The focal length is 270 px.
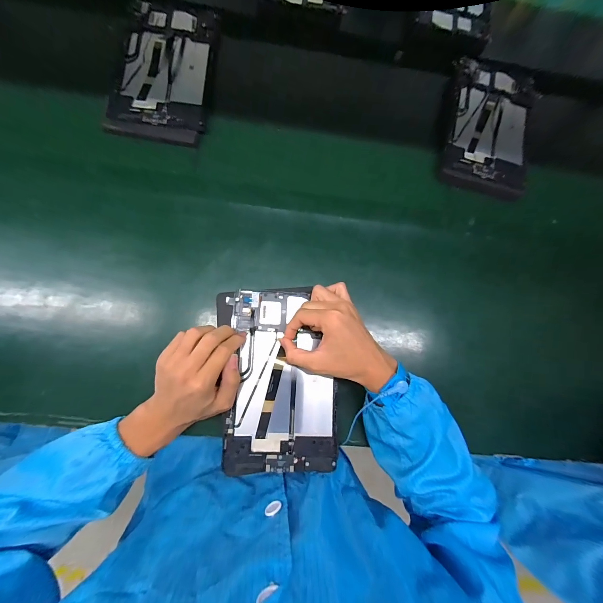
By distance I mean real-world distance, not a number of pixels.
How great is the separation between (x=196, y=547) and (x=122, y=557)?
6.4 centimetres

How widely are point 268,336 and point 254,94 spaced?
0.430 m

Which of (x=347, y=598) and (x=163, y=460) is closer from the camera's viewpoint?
(x=347, y=598)

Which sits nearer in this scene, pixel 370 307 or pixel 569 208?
pixel 370 307

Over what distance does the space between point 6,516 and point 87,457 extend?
7.9cm

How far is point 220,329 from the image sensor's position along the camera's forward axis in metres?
0.338

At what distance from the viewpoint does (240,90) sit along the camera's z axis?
467mm

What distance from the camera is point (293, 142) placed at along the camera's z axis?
0.486 meters

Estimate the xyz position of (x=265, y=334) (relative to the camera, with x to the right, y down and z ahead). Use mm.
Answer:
(-51, 47, 379)

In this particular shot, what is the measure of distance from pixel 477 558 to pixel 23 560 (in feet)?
1.421

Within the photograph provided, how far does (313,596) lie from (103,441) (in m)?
0.264

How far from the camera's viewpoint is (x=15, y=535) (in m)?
0.255

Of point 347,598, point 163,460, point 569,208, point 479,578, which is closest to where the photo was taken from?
point 347,598

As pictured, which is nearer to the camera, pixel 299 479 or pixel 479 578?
pixel 479 578

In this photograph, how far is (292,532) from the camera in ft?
0.845

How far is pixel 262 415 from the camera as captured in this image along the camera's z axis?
0.361 m

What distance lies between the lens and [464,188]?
46.4 cm

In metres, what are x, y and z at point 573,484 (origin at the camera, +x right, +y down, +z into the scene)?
(0.421, 0.284, 0.414)

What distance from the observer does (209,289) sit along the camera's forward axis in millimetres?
418

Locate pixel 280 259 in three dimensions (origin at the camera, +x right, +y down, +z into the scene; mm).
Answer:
(-34, -67, 430)

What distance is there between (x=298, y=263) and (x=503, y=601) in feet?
1.369

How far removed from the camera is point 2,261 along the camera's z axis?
15.55 inches

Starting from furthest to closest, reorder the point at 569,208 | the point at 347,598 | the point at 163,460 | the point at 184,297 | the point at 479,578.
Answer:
the point at 569,208, the point at 163,460, the point at 184,297, the point at 479,578, the point at 347,598
